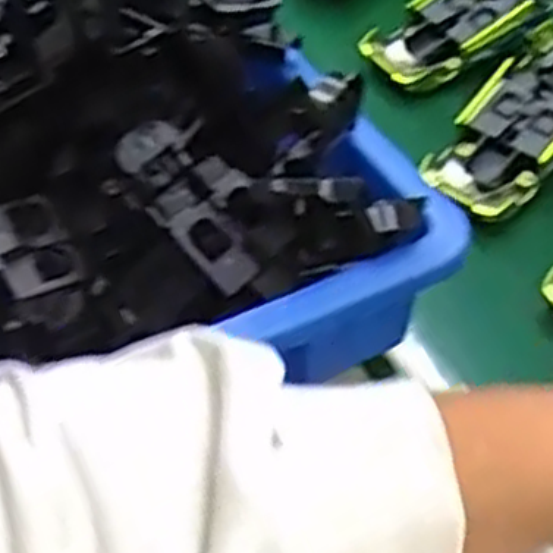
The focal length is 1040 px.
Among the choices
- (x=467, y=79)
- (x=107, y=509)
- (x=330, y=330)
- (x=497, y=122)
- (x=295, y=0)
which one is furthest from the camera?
(x=295, y=0)

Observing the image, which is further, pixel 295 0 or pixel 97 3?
pixel 295 0

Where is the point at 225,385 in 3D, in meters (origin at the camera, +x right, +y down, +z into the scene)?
(-0.014, 0.029, 0.285)

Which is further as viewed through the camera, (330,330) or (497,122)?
(497,122)

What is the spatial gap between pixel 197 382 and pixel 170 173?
0.157 meters

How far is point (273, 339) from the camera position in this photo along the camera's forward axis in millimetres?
393

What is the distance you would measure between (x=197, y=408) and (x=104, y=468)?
3.2 cm

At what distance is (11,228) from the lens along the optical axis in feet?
1.379

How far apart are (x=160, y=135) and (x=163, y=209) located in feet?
0.107

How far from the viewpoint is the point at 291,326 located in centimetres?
39.4

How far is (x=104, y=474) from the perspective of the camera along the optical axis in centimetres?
26.0

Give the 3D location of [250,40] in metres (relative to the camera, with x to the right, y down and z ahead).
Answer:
(-0.012, -0.109, 0.474)

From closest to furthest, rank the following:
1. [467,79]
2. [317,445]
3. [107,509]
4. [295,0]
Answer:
[107,509] → [317,445] → [467,79] → [295,0]

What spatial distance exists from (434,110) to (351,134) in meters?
0.180

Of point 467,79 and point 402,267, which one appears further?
point 467,79

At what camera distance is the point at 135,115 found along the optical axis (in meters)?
0.425

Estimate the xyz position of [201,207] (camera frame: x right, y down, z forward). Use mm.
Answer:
(-30, -28, 418)

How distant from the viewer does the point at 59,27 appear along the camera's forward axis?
40.2 centimetres

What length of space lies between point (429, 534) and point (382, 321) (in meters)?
0.152

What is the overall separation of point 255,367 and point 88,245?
6.53 inches

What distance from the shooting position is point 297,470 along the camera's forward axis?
277 millimetres

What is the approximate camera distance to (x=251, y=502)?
0.268 metres

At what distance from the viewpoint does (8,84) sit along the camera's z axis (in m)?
0.412
